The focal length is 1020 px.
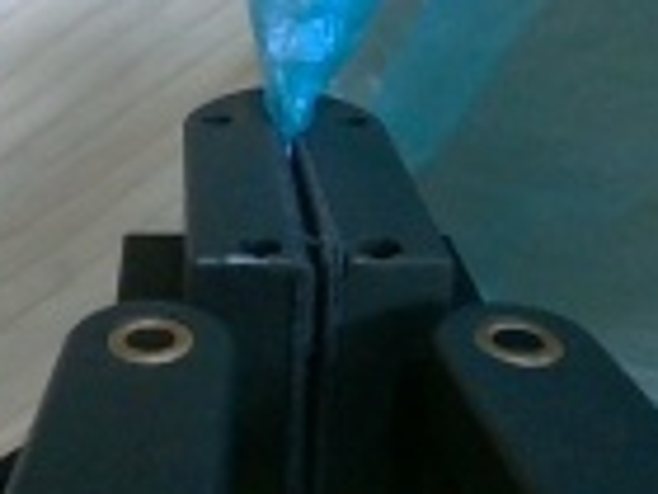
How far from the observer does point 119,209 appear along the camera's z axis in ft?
0.492

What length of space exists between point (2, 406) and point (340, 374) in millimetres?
66

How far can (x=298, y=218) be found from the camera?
92 millimetres

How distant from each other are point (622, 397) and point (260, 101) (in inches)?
2.59

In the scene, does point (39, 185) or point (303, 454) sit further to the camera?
point (39, 185)

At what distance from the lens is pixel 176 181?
15.6cm

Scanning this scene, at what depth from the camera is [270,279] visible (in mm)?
83

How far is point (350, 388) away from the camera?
0.085 metres

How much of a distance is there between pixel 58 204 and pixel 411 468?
0.258ft

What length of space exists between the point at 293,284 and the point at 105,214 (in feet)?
0.238

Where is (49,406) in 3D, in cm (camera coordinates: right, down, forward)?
(-1.9, 1.1, 6.7)

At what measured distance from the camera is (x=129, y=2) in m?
0.162

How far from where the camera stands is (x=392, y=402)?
86 mm

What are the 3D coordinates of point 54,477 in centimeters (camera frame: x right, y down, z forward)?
(-1.6, 1.4, 6.1)

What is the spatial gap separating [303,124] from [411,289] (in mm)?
36

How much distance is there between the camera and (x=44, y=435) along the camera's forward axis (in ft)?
0.211

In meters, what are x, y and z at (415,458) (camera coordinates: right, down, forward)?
(0.007, 0.017, 0.085)

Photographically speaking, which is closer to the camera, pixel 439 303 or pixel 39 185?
pixel 439 303

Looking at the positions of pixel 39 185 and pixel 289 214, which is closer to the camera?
pixel 289 214

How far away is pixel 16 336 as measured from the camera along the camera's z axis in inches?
5.36
